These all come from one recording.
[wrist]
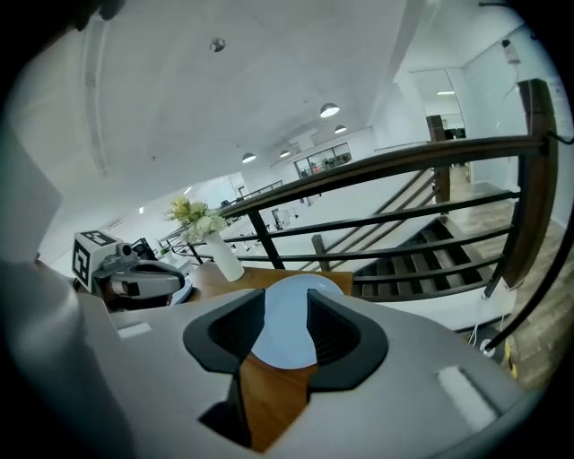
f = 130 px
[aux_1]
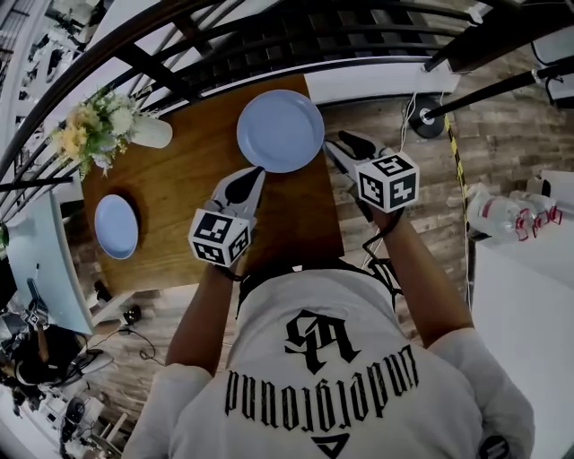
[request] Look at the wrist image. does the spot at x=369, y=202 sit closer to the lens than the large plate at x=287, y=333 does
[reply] No.
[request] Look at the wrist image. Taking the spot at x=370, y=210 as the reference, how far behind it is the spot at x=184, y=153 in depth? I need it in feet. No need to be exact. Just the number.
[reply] 5
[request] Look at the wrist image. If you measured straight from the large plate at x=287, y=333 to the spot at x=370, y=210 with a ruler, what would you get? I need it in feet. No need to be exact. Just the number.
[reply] 6
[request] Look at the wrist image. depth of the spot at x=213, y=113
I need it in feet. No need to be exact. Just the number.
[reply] 9
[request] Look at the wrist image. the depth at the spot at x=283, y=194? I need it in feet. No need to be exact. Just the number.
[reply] 2
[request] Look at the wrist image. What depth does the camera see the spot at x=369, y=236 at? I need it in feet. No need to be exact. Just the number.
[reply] 6
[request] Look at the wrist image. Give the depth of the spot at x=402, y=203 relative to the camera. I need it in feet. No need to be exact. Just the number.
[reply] 5
